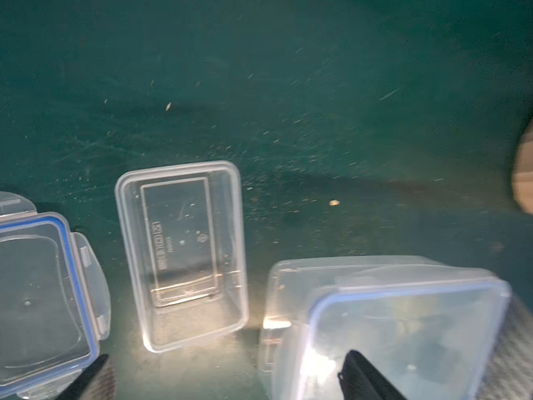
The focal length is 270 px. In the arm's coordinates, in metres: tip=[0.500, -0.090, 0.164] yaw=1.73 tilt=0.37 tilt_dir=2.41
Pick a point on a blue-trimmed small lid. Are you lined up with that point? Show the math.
Blue-trimmed small lid: at (12, 303)
Going straight down, the gripper lands at: (178, 228)
Offset right in the picture: about -0.132 m
Offset up in the picture: about -0.045 m
Picture right, in the arm's axes = (cos(yaw), sin(yaw)) = (cos(1.73), sin(1.73)) = (-0.159, 0.987)
Picture up, in the arm's axes = (-sin(yaw), cos(yaw)) = (-0.987, -0.159)
Move = offset right * picture right + offset up * picture up = -0.132 * (-0.159, 0.987) + (-0.045) * (-0.987, -0.159) = (0.065, -0.123) m
Goal = tip + move = (0.500, -0.090) + (0.065, -0.123) = (0.565, -0.213) m
Distance to move = sqrt(0.065^2 + (-0.123)^2) = 0.139 m
Lined up (within 0.02 m)? 0.139 >= 0.02, so no
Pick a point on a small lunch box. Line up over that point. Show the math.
Small lunch box: at (181, 253)
Going straight down, the gripper lands at: (178, 228)
Offset right in the picture: about 0.000 m
Offset up in the picture: about -0.022 m
Picture right, in the arm's axes = (cos(yaw), sin(yaw)) = (cos(1.73), sin(1.73)) = (-0.159, 0.987)
Picture up, in the arm's axes = (-sin(yaw), cos(yaw)) = (-0.987, -0.159)
Move = offset right * picture right + offset up * picture up = 0.000 * (-0.159, 0.987) + (-0.022) * (-0.987, -0.159) = (0.022, 0.003) m
Goal = tip + move = (0.500, -0.090) + (0.022, 0.003) = (0.522, -0.087) m
Distance to move = sqrt(0.022^2 + 0.003^2) = 0.022 m
Lined up before moving (within 0.02 m)? 0.022 >= 0.02, so no
